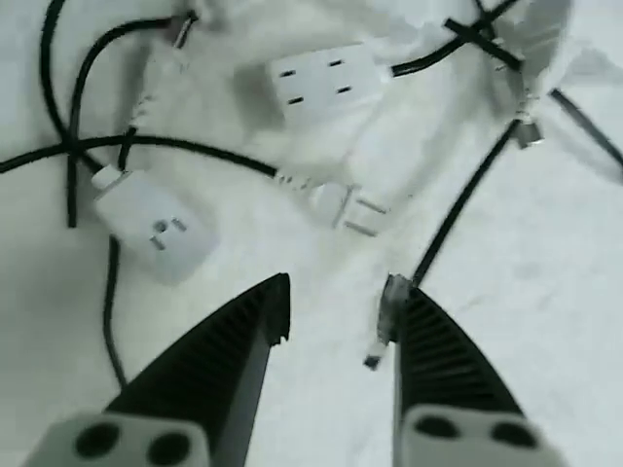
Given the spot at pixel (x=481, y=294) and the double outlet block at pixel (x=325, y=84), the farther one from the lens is the spot at pixel (x=481, y=294).
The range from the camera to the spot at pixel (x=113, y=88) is 8.1 inches.
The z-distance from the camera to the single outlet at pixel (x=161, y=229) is 8.1 inches.
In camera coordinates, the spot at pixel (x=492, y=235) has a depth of 8.8 inches.
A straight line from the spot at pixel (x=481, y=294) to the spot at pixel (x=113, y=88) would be 8.0 inches long.
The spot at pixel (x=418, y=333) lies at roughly 4.2 inches from the camera.
